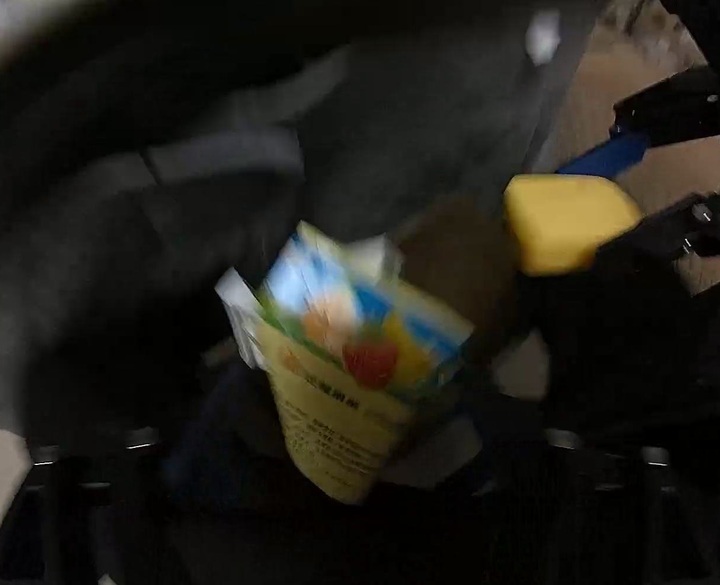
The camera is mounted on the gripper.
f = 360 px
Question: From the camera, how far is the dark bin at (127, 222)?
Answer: 13.5 centimetres

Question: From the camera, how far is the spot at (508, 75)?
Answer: 22.9 centimetres

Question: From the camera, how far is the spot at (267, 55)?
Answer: 11.2 centimetres

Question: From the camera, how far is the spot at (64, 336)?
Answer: 15.7 centimetres

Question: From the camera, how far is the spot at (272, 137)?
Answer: 15.2 centimetres

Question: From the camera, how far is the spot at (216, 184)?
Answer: 15.1 centimetres

